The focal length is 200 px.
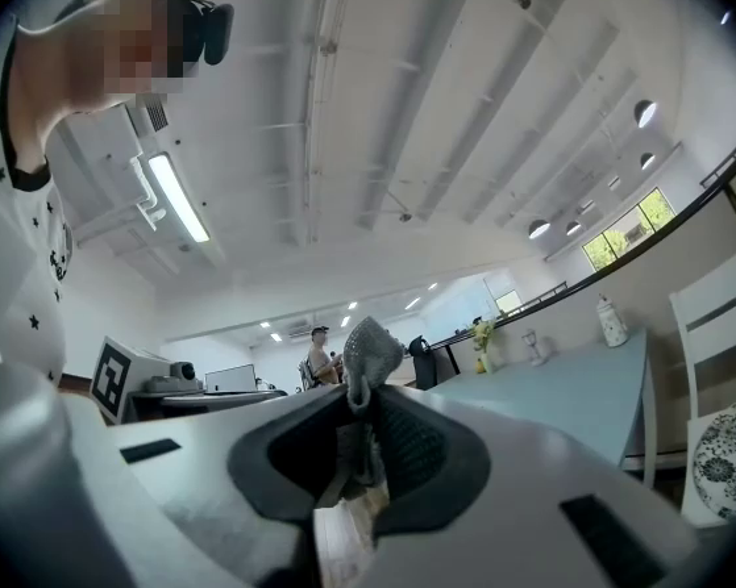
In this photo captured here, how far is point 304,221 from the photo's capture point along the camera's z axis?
2.95 meters

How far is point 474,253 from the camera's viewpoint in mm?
4267

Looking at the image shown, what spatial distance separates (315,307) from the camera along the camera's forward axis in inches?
121.29

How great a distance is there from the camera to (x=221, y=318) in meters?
2.68

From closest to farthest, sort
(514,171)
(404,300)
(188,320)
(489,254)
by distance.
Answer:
1. (188,320)
2. (514,171)
3. (489,254)
4. (404,300)

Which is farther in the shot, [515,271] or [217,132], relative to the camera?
[515,271]

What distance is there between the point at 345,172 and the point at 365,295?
194.6 cm

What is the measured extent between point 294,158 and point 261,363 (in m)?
5.25

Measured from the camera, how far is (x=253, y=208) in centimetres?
249.4

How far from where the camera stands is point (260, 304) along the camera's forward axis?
2903 millimetres

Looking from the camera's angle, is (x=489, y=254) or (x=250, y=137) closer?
(x=250, y=137)

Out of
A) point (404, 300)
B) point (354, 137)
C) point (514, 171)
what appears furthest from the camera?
point (404, 300)

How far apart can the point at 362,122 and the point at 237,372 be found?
188.93 inches

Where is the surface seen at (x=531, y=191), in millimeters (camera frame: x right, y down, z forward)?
(4056, -2498, 3760)

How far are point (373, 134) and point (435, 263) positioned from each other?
2.61 metres

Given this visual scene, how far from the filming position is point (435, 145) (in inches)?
103.77

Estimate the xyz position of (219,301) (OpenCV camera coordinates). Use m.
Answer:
(-2.376, 0.147, 2.758)

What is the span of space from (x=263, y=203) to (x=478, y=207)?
4569 mm

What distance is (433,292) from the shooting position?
17.641 ft

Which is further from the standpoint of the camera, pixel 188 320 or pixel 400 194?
pixel 400 194

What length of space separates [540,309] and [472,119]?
10.744 feet

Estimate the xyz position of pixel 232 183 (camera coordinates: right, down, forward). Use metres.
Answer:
(-1.722, -1.385, 2.022)

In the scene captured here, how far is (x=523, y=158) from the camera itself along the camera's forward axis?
2.88 meters
